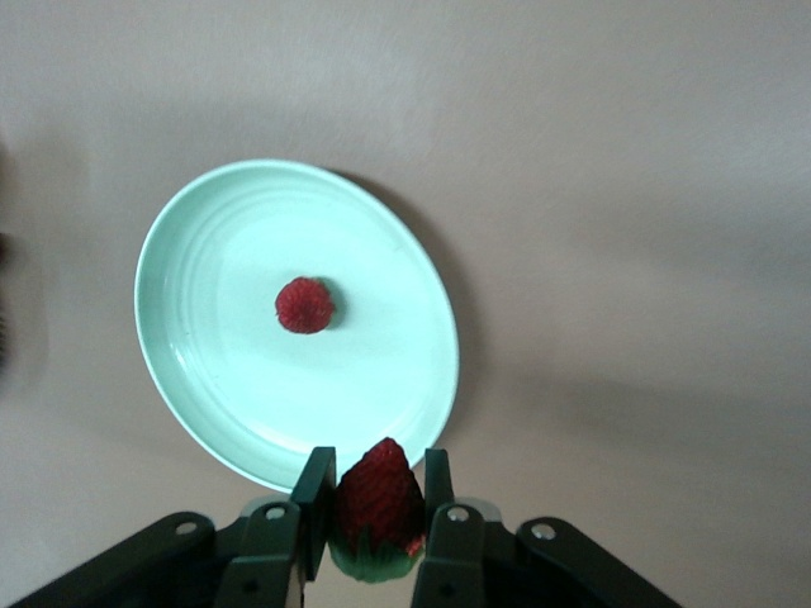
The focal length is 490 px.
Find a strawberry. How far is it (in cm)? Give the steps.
Location: (378, 500)
Edges: (372, 583), (388, 438)
Size in the image = sqrt((388 - 372)**2 + (583 - 438)**2) = 146 px
Real size ~ 4.1 cm
Distance = focal length * real size / size in the image = 490 * 4.1 / 146 = 13.8 cm
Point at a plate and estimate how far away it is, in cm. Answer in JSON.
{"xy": [203, 379], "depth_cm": 31.5}
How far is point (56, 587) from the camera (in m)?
0.090
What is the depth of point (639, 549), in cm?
27.8
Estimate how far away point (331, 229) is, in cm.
26.4
